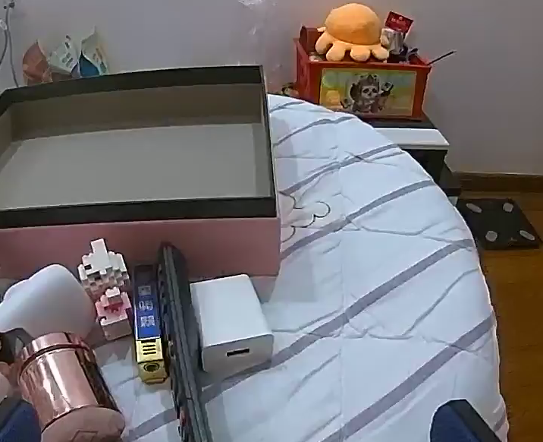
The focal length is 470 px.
farther from camera: point 522,9 or point 273,321?
point 522,9
What distance separates point 524,94 from the camera, in cm? Roughly is fine. Digits only.
144
Point 225,361 is how far from the camera, in cm? Roughly is fine. Digits only.
24
